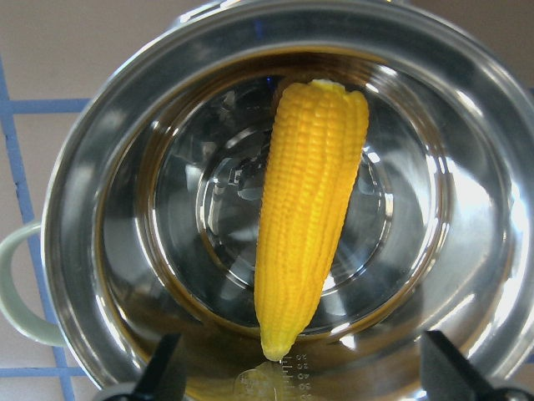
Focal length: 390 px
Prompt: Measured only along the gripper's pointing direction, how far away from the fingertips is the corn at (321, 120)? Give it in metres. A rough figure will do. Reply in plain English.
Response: The gripper's remaining advance to be level with the corn at (321, 120) is 0.04 m.

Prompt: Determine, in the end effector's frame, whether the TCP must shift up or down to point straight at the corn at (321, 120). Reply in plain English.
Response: For pointing at the corn at (321, 120), the required vertical shift in the gripper frame is up.

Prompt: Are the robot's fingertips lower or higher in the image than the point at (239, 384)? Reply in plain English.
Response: In the image, the robot's fingertips appear higher than the point at (239, 384).

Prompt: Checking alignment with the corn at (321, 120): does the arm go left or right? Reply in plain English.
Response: Relative to my fingers, the corn at (321, 120) is on my right.

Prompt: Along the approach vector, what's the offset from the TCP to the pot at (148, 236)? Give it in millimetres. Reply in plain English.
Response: The approach-axis offset between the TCP and the pot at (148, 236) is 79 mm.

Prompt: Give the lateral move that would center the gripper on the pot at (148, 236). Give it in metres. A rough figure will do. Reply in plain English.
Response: The lateral shift required before the jaws line up with the pot at (148, 236) is 0.09 m to the left.

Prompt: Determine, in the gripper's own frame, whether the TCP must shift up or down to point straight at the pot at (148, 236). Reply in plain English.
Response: In the tool frame, the vertical direction toward the pot at (148, 236) is up.

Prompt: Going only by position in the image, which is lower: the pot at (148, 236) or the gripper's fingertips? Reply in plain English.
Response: In the image, the gripper's fingertips appear lower than the pot at (148, 236).

